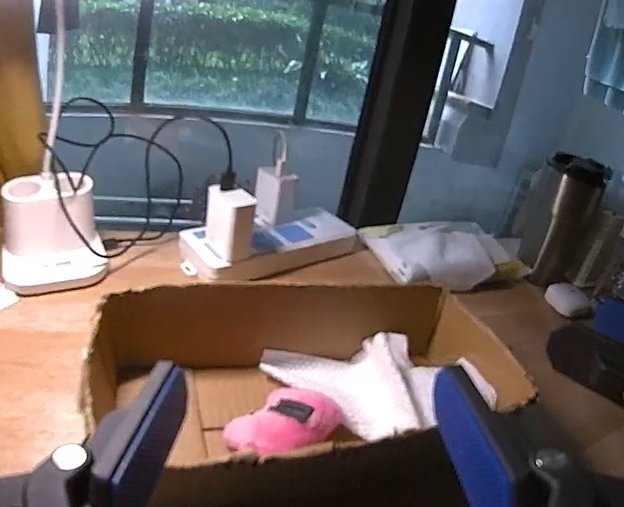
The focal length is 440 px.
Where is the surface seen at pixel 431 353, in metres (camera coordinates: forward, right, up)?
(0.355, 0.101, -0.084)

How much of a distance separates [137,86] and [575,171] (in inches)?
21.47

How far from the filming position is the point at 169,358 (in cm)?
28.9

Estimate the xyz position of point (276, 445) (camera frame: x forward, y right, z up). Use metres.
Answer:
(0.223, -0.019, -0.105)

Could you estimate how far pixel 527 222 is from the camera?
0.529 meters

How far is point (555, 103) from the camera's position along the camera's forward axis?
1797 millimetres

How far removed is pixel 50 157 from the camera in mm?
346

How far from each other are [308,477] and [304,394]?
0.220ft

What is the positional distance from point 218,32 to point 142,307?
15.00 inches

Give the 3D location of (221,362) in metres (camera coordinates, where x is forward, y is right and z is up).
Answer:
(0.303, -0.065, -0.078)

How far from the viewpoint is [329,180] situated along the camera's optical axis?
2.140 feet

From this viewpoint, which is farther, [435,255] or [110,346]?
[435,255]

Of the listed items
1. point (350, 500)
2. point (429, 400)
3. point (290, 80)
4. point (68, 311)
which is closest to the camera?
point (350, 500)

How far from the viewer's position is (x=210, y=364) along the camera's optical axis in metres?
0.301

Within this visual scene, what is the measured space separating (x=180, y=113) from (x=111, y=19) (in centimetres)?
15.5

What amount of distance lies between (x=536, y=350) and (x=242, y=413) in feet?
0.997

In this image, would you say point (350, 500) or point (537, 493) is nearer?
point (537, 493)

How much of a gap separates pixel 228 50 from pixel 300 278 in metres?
0.304

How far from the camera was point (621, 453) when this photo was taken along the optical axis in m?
0.282

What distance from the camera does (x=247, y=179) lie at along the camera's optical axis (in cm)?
60.2

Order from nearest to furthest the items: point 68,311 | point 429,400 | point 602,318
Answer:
1. point 602,318
2. point 429,400
3. point 68,311

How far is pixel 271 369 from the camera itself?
302 millimetres

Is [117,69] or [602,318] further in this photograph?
[117,69]
